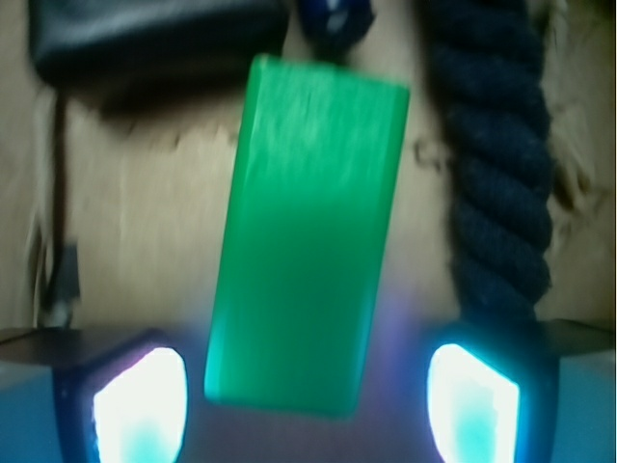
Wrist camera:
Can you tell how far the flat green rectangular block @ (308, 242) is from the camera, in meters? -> Around 0.054 m.
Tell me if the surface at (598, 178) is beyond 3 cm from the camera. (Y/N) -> Y.
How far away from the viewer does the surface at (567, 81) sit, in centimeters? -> Around 6.3 cm.
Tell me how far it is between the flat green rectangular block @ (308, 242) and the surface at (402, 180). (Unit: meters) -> Around 0.027 m.
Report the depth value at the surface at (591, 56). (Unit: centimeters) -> Around 6.3 cm.
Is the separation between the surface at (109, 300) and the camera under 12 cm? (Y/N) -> Y.
